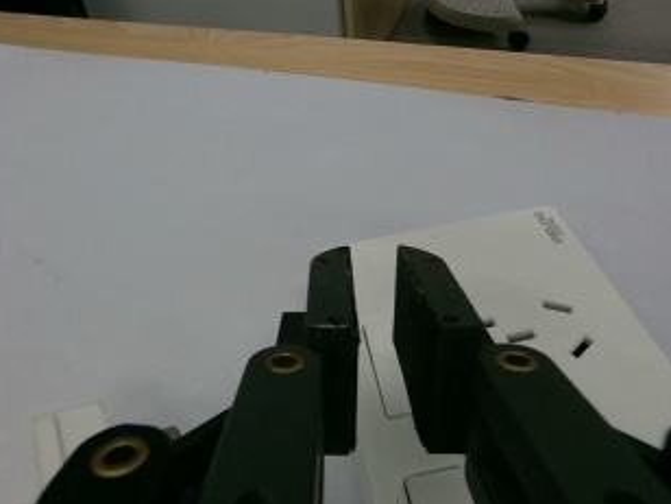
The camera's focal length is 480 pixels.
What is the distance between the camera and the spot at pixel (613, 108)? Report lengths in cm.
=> 27.7
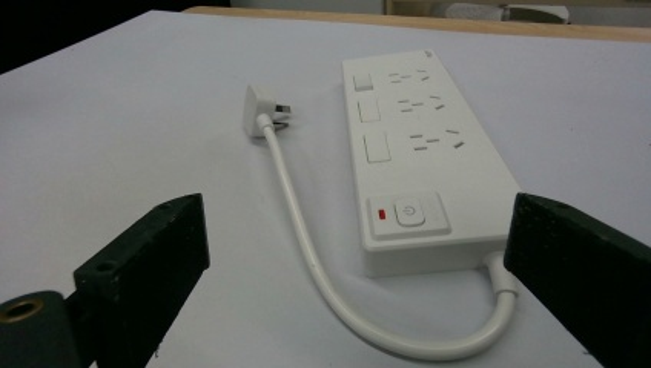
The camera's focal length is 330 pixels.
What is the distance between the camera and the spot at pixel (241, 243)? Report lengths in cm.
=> 20.2
